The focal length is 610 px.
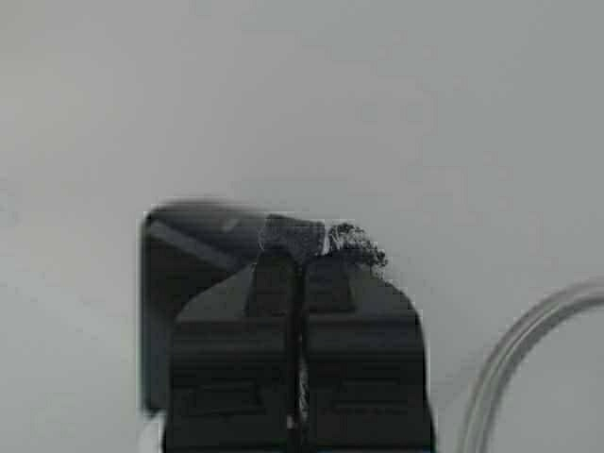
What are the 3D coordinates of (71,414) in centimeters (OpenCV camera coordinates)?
(-42.6, 33.8, 101.3)

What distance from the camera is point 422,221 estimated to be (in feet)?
2.28

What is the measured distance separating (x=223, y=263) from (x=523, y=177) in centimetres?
34.1

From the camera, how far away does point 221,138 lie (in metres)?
0.84

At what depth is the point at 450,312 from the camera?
0.69 m

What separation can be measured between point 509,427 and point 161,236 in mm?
465

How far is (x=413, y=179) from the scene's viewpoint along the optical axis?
69.5 cm

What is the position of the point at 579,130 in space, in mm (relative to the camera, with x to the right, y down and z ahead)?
(236, -76, 568)

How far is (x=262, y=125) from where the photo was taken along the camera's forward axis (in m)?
0.80

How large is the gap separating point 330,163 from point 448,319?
0.778ft

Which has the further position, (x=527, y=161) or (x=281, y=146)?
(x=281, y=146)

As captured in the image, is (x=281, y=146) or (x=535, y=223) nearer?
(x=535, y=223)

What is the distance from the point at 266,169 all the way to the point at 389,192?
19.5cm

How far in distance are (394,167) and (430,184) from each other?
0.167 feet

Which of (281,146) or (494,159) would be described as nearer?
(494,159)

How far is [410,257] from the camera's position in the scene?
2.339 ft

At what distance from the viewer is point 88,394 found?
1.07 m

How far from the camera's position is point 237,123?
0.81 meters

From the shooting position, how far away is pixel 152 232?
76.1cm

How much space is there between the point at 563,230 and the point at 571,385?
0.517 feet

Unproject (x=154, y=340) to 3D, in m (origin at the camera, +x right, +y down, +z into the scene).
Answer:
(-0.220, 0.163, 0.776)
